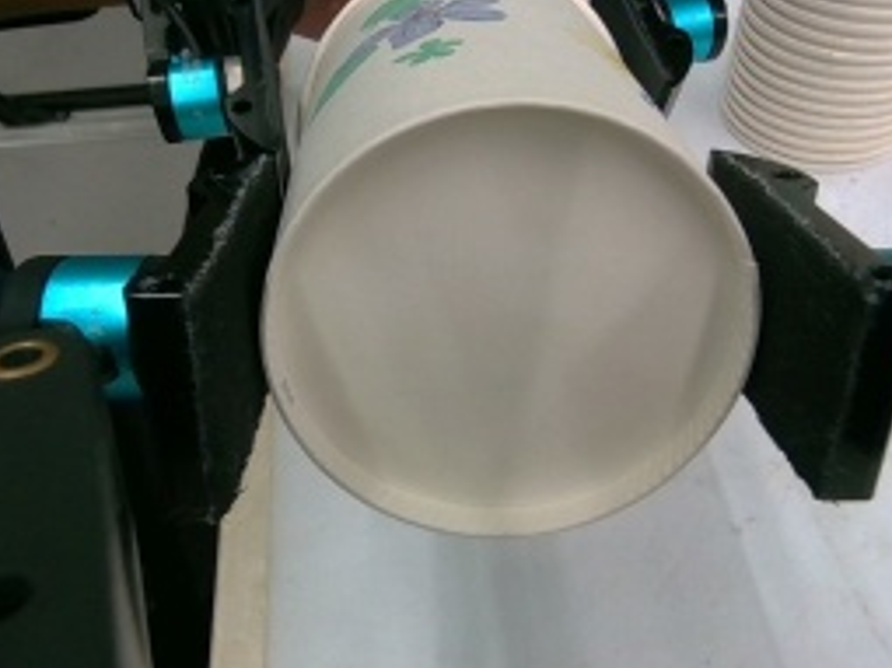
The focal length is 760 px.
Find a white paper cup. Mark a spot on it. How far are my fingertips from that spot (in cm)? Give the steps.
Where the fingertips would meet: pixel (493, 295), depth ≈ 11.2 cm
White paper cup: pixel (512, 281), depth ≈ 7.9 cm
Forward = object depth − fingertip depth = 7.9 − 11.2 = -3.3 cm
Right of the fingertips ≈ -0.1 cm
Down from the fingertips ≈ -0.3 cm
Total distance = √(forward² + right² + down²) = √((-3.3)² + (-0.1)² + (-0.3)²) = 3.3 cm
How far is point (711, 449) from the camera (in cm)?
21.0
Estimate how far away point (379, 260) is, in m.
0.078
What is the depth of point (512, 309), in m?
0.081
